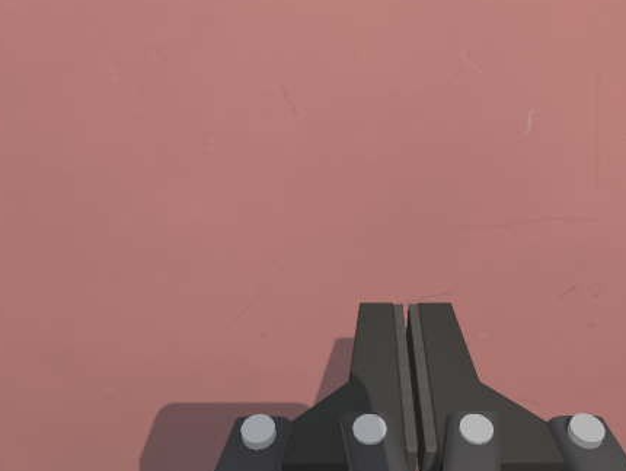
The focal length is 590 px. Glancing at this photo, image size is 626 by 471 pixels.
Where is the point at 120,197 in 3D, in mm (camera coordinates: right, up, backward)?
(-37, 7, -116)

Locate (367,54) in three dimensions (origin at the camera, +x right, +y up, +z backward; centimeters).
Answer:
(0.9, 2.9, -9.6)

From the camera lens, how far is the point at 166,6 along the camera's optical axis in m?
0.09

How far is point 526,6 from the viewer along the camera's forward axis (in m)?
0.09

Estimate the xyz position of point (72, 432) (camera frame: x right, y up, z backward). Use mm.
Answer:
(-63, -52, -162)

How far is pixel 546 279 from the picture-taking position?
122 mm

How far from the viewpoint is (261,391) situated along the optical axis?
0.15 meters

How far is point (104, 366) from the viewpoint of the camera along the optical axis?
0.14 meters

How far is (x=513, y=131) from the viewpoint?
0.336 ft

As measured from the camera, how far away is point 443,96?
9.9 centimetres

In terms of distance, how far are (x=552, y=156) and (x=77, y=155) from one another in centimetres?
8.6

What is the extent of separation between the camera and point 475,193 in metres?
0.11

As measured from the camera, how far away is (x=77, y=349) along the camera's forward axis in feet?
0.47
